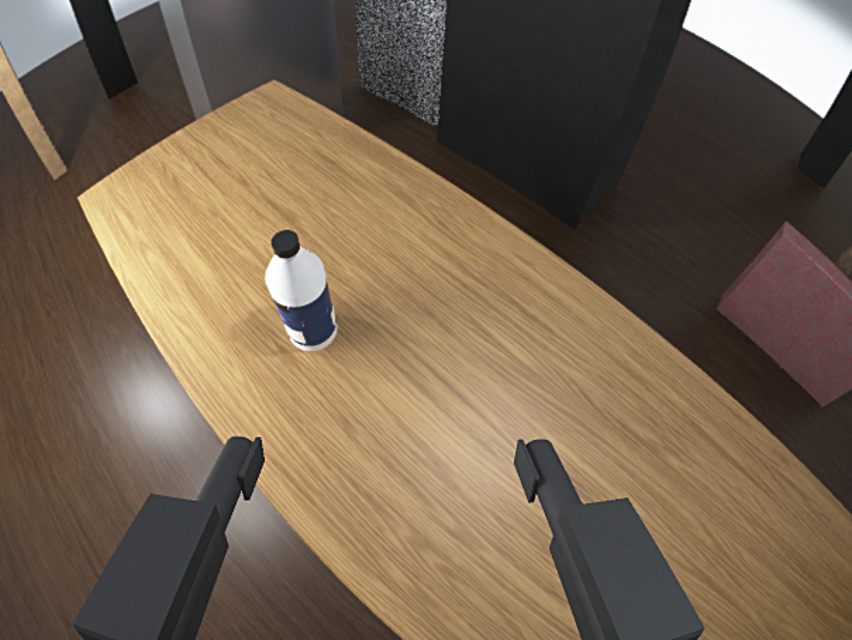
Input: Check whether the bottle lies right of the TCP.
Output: no
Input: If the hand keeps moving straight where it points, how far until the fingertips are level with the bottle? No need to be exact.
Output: 34 centimeters
